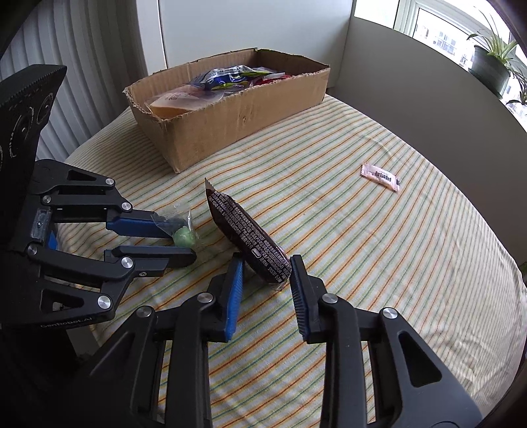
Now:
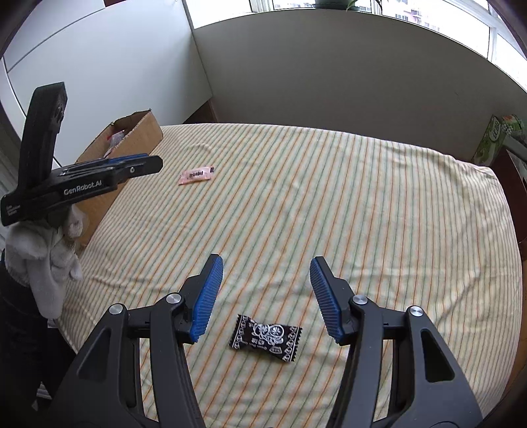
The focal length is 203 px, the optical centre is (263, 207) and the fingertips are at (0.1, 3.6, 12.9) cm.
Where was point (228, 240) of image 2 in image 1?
[415, 274]
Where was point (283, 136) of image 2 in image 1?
[448, 188]
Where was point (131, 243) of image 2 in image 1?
[286, 216]
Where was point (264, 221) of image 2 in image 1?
[439, 268]
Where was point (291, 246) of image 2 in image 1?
[451, 301]
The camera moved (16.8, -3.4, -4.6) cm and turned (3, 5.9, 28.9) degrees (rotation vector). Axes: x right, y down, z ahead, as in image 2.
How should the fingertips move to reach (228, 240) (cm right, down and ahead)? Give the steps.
Match in image 1: (415, 274)
Lens distortion: too large to triangulate
Depth by eye ~ 19.4 cm
Right of the camera = (x - centre x) * depth / focal length = (228 - 263) * 19.4 / 203 = -3.3 cm
Down from the camera = (y - centre y) * depth / focal length = (240 - 207) * 19.4 / 203 = 3.2 cm
Offset = (right, down, depth) - fingertips = (-3.3, 3.2, 19.4) - (0.1, 3.6, 12.9) = (-3.4, -0.4, 6.5) cm
If I closed now, would that point be between the fingertips? no
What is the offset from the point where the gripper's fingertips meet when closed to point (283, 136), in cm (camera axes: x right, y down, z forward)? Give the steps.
Match in image 1: (448, 188)
Lens distortion: too large to triangulate
Depth by eye ~ 26.8 cm
Right of the camera ~ 2.8 cm
Down from the camera ~ -9.9 cm
Offset = (right, down, depth) - fingertips = (2.8, -9.9, 26.8) - (0.1, 3.6, 12.9) = (2.7, -13.5, 13.9) cm
If I closed now, would that point be between the fingertips? no
